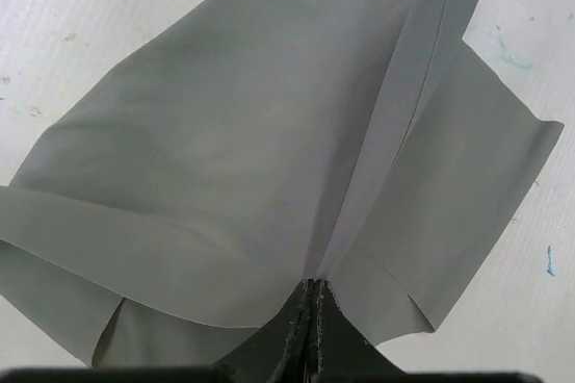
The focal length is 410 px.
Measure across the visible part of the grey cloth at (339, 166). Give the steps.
Physical size ≈ 23.1 cm
Endpoints: (22, 166), (541, 166)
Size in pixels = 541 - 22 = 519 px
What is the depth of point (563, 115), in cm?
21.4
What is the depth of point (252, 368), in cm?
7.3
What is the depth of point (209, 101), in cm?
16.0
